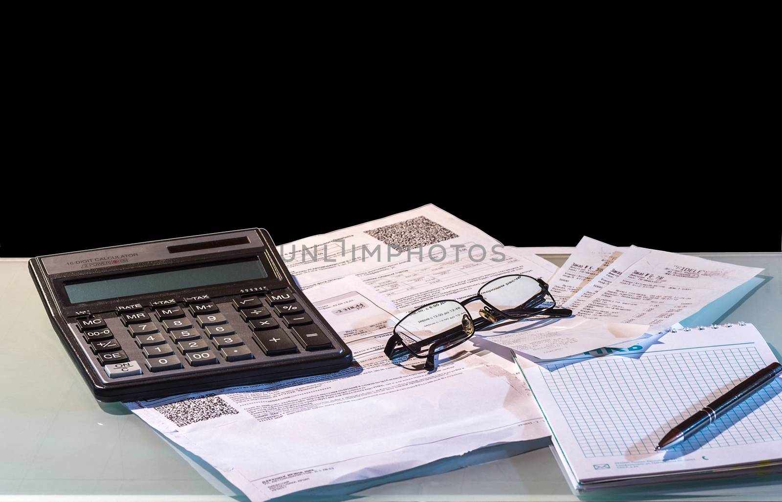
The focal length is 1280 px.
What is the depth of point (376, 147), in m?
1.147
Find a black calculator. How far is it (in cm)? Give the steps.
Pixel: (184, 315)
Endpoints: (41, 298), (338, 336)
Size in the image = sqrt((338 - 41)^2 + (336 - 298)^2) = 299 px
Physical size: about 18.7 cm
Depth = focal length * physical size / size in the image = 1280 * 18.7 / 299 = 80.1 cm
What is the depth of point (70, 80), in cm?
105.6
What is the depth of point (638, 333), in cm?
78.4
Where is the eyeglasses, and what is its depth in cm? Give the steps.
Pixel: (459, 321)
Endpoints: (385, 346), (547, 290)
Size in the image = sqrt((547 - 385)^2 + (346 - 290)^2) = 171 px
Physical size: about 11.2 cm
Depth = focal length * physical size / size in the image = 1280 * 11.2 / 171 = 83.8 cm
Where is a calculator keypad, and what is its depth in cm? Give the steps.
Pixel: (199, 333)
Endpoints: (84, 340), (316, 326)
Size in the image = sqrt((316 - 84)^2 + (340 - 326)^2) = 232 px
Physical size: about 14.2 cm
Depth = focal length * physical size / size in the image = 1280 * 14.2 / 232 = 78.3 cm
